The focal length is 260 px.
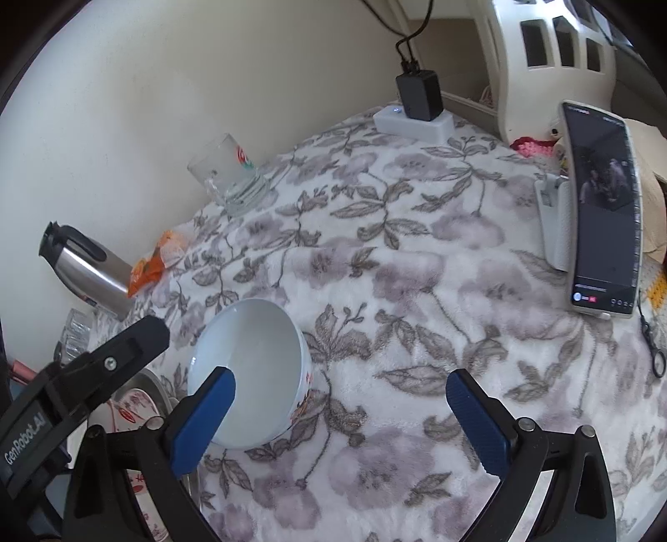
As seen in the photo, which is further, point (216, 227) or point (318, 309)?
point (216, 227)

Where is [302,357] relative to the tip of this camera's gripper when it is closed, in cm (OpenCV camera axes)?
(-2.2, 0.2, 2.3)

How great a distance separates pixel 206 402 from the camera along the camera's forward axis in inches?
3.19

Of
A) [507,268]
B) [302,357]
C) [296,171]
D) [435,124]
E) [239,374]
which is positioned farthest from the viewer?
[296,171]

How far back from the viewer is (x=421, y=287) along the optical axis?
196 millimetres

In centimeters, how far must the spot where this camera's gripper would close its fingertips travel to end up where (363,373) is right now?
6.2

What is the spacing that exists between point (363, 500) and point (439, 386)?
0.100m

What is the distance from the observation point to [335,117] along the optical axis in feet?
1.398

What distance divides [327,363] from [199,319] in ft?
0.636

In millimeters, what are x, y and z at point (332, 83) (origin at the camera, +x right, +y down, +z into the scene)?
(-10, -404, 368)

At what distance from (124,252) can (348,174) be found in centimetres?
59.4

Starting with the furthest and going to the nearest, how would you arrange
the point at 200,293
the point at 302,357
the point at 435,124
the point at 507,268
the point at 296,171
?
the point at 296,171, the point at 200,293, the point at 435,124, the point at 507,268, the point at 302,357

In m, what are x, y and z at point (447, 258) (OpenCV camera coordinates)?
(0.091, -0.029, 0.198)

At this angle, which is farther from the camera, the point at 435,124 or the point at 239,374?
the point at 435,124

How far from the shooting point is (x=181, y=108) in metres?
0.315

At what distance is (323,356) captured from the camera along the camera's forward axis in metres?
0.204

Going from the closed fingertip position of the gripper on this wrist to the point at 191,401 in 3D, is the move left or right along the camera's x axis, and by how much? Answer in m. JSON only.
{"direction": "left", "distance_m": 0.055}

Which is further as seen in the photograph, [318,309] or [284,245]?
[284,245]

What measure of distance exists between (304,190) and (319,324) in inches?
7.94

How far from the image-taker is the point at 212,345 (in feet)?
0.654

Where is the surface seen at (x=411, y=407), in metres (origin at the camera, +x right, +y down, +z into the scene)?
(0.051, 0.078, 0.159)

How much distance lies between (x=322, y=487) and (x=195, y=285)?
0.992 feet

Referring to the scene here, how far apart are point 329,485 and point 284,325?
0.127m

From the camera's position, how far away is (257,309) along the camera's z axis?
19.1cm

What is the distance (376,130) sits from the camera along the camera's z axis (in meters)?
0.341

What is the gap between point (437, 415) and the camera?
149 millimetres

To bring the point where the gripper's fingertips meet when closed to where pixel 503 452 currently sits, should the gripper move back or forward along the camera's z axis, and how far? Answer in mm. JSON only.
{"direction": "back", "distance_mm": 75}
